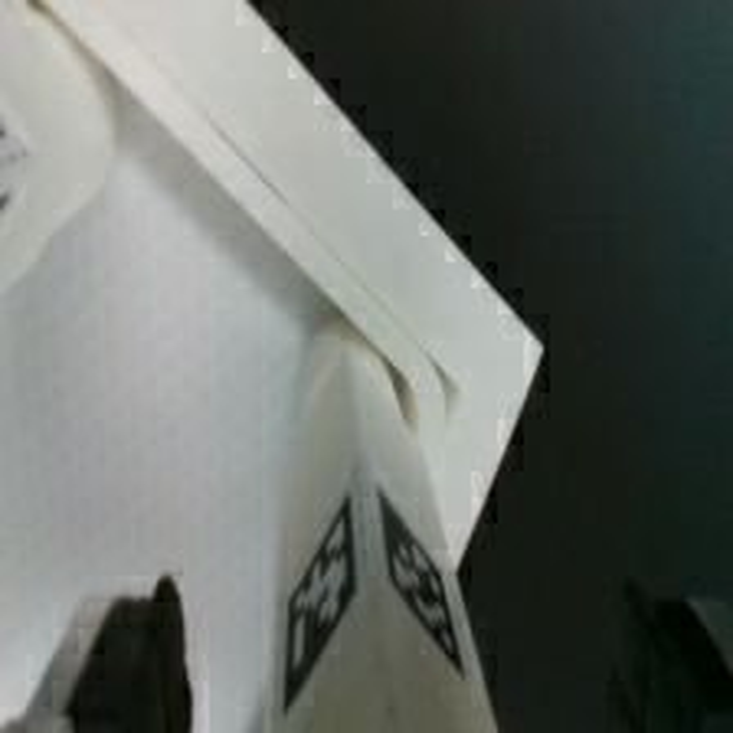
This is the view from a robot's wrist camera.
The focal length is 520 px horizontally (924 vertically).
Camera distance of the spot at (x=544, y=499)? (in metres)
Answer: 0.210 metres.
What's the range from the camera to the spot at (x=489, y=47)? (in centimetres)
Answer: 17.6 centimetres.
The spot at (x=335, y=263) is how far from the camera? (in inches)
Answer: 6.0 inches.
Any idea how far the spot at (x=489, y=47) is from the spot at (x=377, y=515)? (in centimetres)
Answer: 11.2 centimetres.
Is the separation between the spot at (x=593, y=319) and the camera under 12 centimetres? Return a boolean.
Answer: False
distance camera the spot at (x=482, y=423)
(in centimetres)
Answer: 16.8 centimetres.
